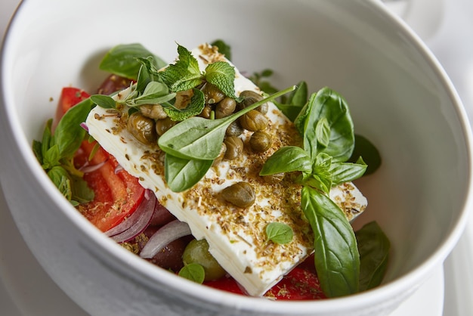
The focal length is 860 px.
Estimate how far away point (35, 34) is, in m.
0.33
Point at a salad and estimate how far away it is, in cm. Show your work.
Position in the image: (220, 174)
Edges: (60, 107), (386, 243)
Apparent size = √((386 − 60)² + (243 − 107)²) = 353 px
True size ≈ 13.1 cm
Depth = focal length × true size / apparent size = 860 × 13.1 / 353 = 31.9 cm
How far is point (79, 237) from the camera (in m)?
0.26
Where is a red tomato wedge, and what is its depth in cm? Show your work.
Position in the image: (103, 178)
Edges: (65, 88), (121, 220)
Apparent size = √((121 − 65)² + (220 − 88)²) = 143 px
True size ≈ 5.5 cm
Depth = focal length × true size / apparent size = 860 × 5.5 / 143 = 33.1 cm
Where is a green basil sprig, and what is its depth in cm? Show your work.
Position in the image: (319, 181)
Edges: (314, 94), (337, 295)
Apparent size = √((337 − 314)² + (295 − 94)²) = 202 px
True size ≈ 7.5 cm
Depth = focal length × true size / apparent size = 860 × 7.5 / 202 = 31.9 cm
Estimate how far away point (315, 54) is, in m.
0.40
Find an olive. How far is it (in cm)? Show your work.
Position in the image: (202, 259)
Edges: (188, 243), (221, 277)
Apparent size = √((221 − 188)² + (277 − 243)²) = 47 px
True size ≈ 1.7 cm
Depth = focal length × true size / apparent size = 860 × 1.7 / 47 = 31.1 cm
